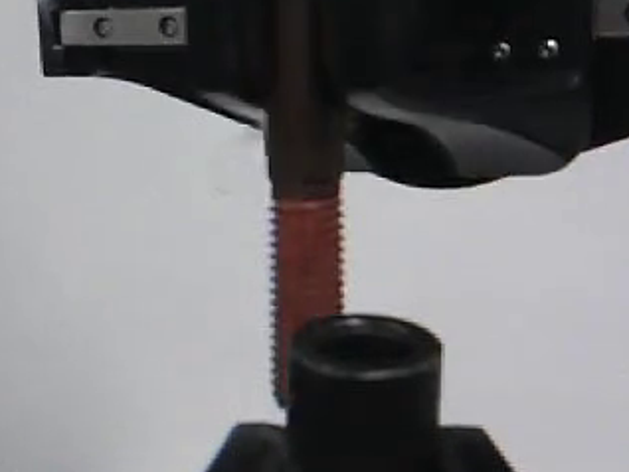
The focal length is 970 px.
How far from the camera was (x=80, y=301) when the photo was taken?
0.794m

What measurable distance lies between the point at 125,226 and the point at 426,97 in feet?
2.139

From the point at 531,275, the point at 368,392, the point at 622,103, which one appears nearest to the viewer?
the point at 368,392

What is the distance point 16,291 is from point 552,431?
442 mm

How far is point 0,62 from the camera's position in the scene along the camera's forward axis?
0.759 m

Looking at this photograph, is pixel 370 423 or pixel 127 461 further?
pixel 127 461

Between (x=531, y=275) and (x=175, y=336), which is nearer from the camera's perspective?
(x=531, y=275)

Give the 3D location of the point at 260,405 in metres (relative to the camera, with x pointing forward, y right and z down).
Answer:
(0.764, -0.042, 0.133)

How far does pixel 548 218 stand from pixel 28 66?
0.407 metres

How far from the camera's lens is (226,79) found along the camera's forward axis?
11.4 centimetres

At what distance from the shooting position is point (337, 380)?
0.334 feet

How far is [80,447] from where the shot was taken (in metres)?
0.836

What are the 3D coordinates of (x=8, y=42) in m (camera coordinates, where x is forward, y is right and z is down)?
(0.752, -0.233, -0.148)

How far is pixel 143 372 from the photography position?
79.3 centimetres

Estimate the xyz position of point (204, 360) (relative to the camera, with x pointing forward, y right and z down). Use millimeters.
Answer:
(770, -86, 98)

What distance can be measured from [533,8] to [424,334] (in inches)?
2.95

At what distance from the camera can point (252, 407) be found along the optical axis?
2.516ft

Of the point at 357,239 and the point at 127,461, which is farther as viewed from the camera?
the point at 127,461

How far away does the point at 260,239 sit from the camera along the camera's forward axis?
0.728 meters

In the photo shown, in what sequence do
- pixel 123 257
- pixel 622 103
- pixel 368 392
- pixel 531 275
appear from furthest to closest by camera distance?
1. pixel 123 257
2. pixel 531 275
3. pixel 622 103
4. pixel 368 392

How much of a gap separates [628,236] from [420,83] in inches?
20.86

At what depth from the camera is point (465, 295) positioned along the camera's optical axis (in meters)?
0.669
